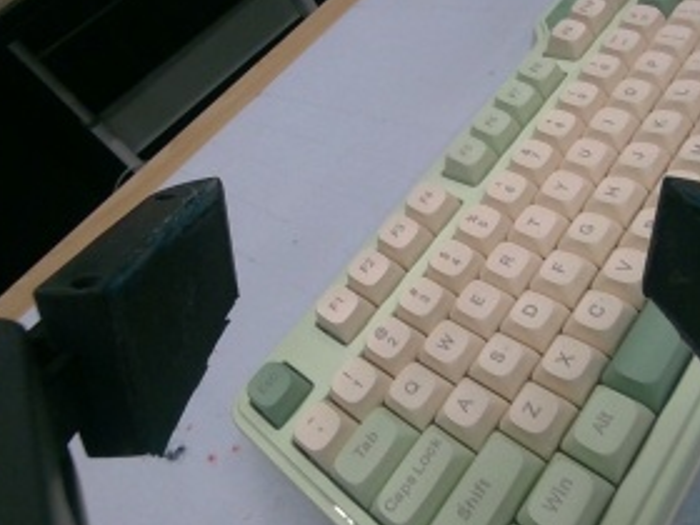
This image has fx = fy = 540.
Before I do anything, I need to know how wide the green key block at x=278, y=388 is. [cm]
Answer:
1.9 cm.
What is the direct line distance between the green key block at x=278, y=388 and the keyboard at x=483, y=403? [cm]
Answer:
7.4 cm.
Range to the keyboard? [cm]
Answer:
16.5 cm.
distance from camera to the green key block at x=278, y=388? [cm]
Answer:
19.1 cm.
